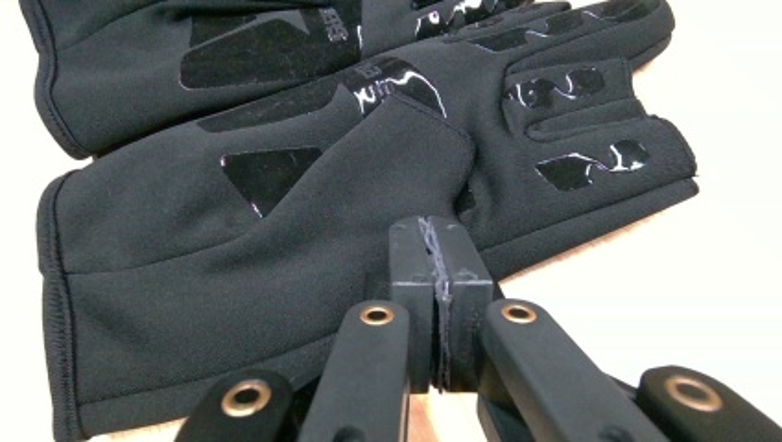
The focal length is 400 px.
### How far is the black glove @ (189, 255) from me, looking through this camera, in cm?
12.2

